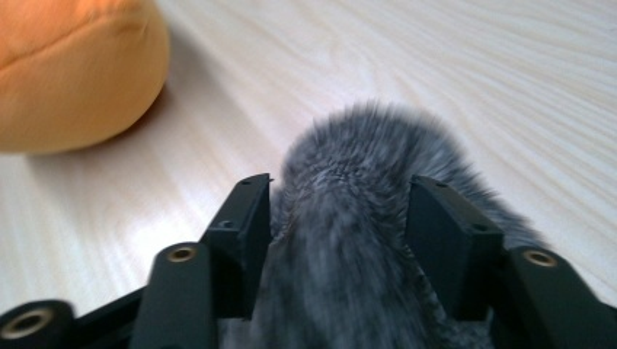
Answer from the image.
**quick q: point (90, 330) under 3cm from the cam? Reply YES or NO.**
NO

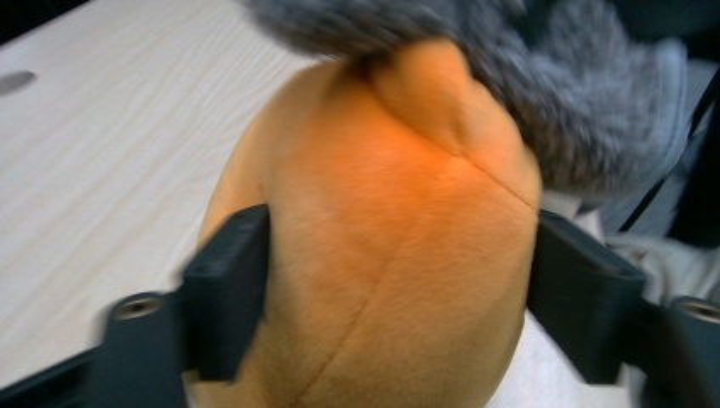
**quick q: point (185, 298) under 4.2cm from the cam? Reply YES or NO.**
NO

